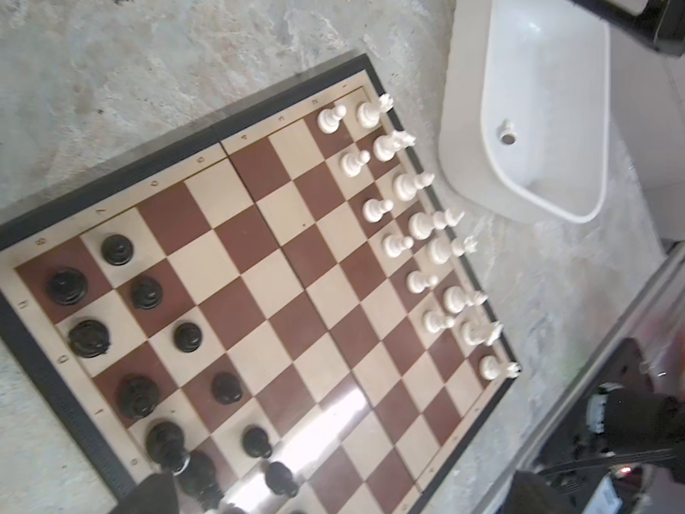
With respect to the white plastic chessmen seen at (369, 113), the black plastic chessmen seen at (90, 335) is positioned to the left in the frame.
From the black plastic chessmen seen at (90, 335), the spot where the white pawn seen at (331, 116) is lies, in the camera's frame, 11.9cm right, 12.8cm up and 8.7cm forward.
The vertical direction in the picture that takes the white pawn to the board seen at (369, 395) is down.
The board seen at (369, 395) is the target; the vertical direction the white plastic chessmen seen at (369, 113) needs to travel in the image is down.
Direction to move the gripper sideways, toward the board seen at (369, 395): right.
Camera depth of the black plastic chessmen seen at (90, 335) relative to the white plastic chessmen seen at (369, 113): closer.
